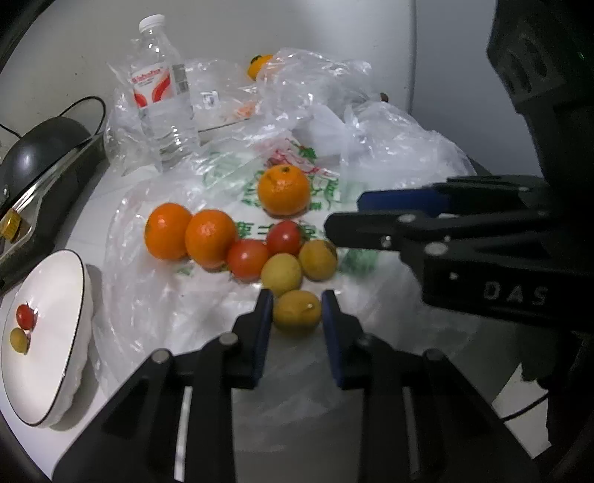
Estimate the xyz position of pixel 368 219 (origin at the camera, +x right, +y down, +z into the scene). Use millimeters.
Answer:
(34, -10, 102)

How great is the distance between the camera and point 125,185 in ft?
0.92

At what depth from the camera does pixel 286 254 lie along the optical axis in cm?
13.6

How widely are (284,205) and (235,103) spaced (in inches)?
10.04

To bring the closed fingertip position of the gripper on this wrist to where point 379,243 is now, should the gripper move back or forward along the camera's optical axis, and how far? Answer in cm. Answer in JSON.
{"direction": "back", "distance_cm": 3.4}

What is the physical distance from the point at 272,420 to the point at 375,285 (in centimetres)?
10.2

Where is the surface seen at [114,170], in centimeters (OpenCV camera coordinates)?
(-37.0, -14.2, 34.2)

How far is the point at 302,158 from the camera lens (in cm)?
21.9

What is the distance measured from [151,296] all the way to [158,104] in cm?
20.3

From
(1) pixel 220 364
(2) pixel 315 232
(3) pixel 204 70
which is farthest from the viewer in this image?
(3) pixel 204 70

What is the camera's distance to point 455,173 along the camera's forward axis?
16.5 centimetres

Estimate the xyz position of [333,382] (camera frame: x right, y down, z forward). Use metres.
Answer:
(0.020, 0.073, 0.099)

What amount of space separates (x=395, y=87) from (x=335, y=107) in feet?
2.13

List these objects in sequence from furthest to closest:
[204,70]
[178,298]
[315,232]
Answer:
[204,70]
[315,232]
[178,298]

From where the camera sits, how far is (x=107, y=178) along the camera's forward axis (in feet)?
1.04

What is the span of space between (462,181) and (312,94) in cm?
17.7

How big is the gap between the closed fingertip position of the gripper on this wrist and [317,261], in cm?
2.6

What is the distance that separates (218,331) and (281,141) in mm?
173

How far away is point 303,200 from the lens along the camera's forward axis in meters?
0.18

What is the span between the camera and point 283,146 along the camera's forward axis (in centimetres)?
20.9

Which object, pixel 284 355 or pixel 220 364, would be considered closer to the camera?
pixel 220 364

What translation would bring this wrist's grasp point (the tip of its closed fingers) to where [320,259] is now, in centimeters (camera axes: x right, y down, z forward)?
(1.5, -2.3, 0.3)

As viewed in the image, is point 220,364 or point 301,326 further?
point 301,326

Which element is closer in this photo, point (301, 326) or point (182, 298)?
point (301, 326)

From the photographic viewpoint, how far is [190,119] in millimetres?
227

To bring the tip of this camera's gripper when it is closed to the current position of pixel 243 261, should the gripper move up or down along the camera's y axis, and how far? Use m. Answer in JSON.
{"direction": "up", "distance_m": 0.022}

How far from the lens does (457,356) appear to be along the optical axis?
99 mm
